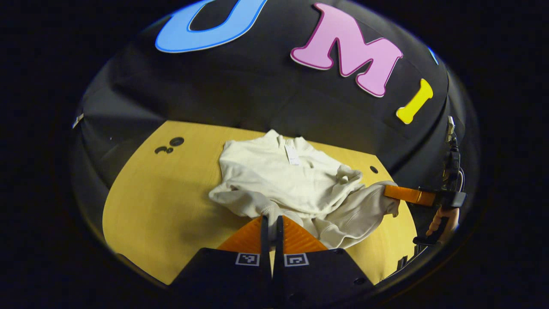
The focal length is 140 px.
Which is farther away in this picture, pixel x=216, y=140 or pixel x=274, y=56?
pixel x=216, y=140

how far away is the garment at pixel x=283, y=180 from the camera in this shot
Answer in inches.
about 14.1 in

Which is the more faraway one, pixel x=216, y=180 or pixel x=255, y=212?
pixel x=216, y=180

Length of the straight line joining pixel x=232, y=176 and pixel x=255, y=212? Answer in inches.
about 7.3 in

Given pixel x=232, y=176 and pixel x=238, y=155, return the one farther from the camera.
pixel x=238, y=155

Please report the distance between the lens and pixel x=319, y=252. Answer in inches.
about 2.5 in

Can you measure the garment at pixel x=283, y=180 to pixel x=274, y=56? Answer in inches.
about 14.5 in

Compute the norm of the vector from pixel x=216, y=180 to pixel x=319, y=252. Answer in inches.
about 12.2 in

